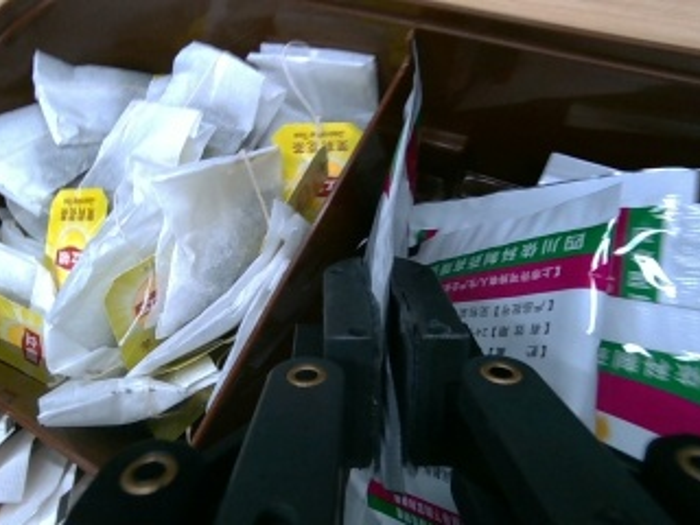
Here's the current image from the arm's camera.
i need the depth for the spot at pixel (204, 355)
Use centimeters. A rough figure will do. 11 cm
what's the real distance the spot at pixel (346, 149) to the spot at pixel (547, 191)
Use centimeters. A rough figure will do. 6 cm
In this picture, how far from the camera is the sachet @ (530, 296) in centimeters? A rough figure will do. 11 cm
